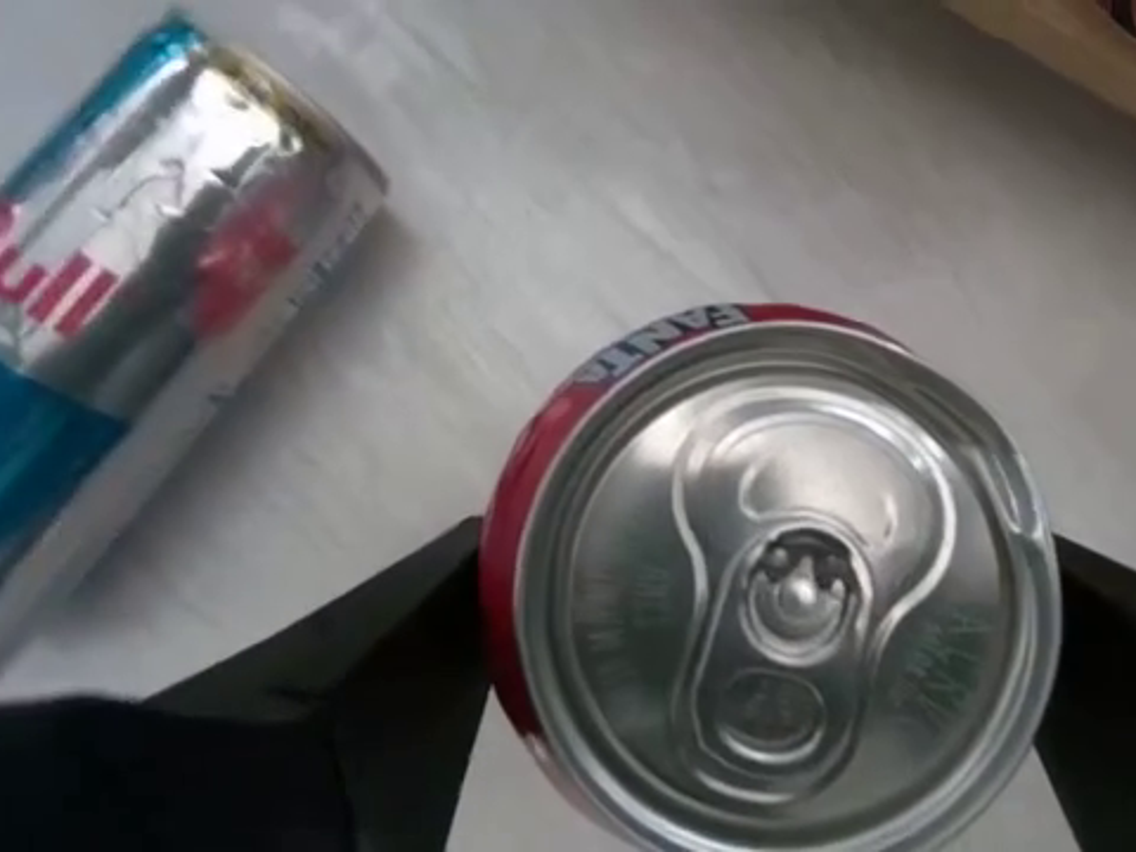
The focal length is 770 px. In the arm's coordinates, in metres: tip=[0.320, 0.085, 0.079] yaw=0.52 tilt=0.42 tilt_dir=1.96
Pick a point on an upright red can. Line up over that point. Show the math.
Upright red can: pixel (772, 569)
Spot straight below the gripper: (755, 555)
Offset right in the picture: about -0.003 m
Offset up in the picture: about 0.001 m
Picture right, in the arm's axes = (cos(yaw), sin(yaw)) = (cos(0.52), sin(0.52)) = (0.868, 0.497)
Picture up, in the arm's axes = (-sin(yaw), cos(yaw)) = (-0.497, 0.868)
Move = offset right * picture right + offset up * picture up = -0.003 * (0.868, 0.497) + 0.001 * (-0.497, 0.868) = (-0.003, -0.001) m
New position = tip + move = (0.320, 0.085) + (-0.003, -0.001) = (0.317, 0.084) m
Distance to move = sqrt((-0.003)^2 + (-0.001)^2) = 0.003 m
Lined up to begin with (within 0.02 m)? 0.003 < 0.02, so yes
